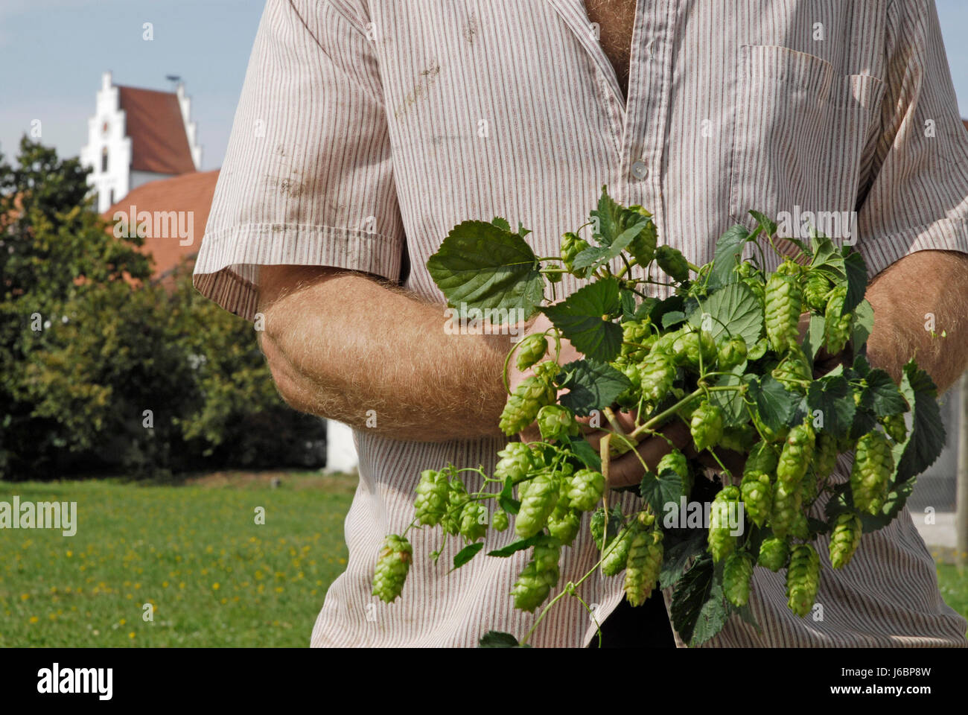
Which is nearer in depth, the green leaf located at (920, 425) or the shirt pocket located at (799, 134)?
the green leaf
Range to the hop cone located at (871, 472)?
1.13 m
Can you tell how far point (584, 186) is from the camera?
1.46 m
How far is the shirt pocket located at (799, 134) from the hop cone located at (871, 472)?
0.47 m
